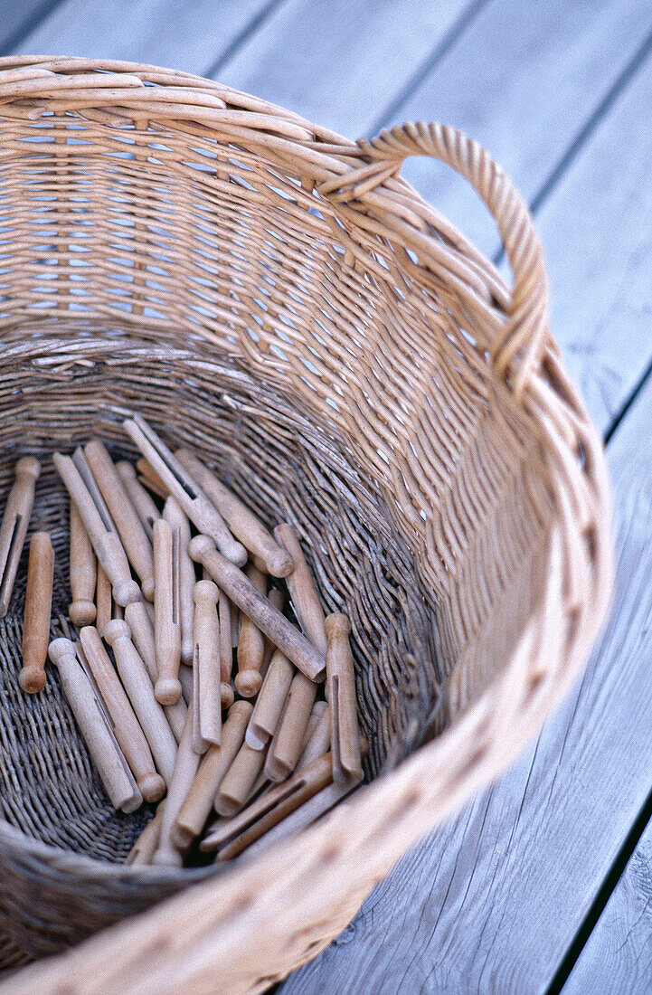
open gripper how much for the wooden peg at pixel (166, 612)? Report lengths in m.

I'd estimate 0.013 metres.

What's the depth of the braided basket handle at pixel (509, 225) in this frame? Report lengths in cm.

52.8 centimetres from the camera.

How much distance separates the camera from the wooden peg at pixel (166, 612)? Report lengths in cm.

71.0 centimetres, roughly.

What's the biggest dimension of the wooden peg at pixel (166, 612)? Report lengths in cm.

Probably 10.1 centimetres.

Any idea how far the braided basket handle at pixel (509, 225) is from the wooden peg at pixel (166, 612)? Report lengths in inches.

They're about 11.8 inches apart.

